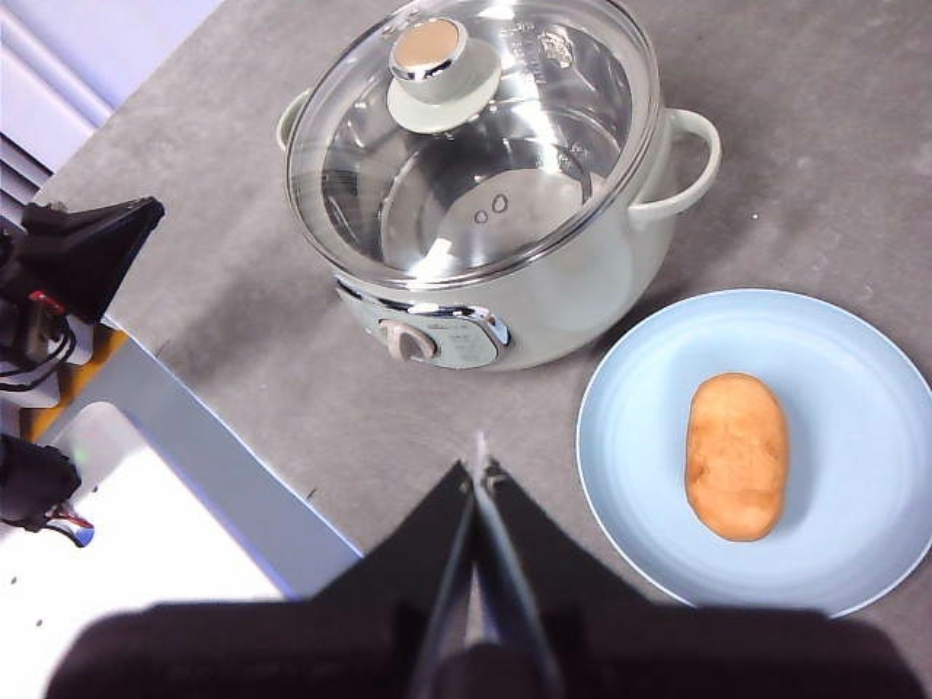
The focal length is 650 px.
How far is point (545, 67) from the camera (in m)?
0.459
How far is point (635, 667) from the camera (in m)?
0.053
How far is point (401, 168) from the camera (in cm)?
48.8
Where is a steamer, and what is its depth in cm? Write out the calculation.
Pixel: (583, 313)
Edges: (336, 288), (656, 57)
Size in the image = √((656 - 336)² + (288 - 57)²) = 395 px
Real size ≈ 23.0 cm
Depth = focal length × real size / size in the image = 650 × 23.0 / 395 = 37.8 cm
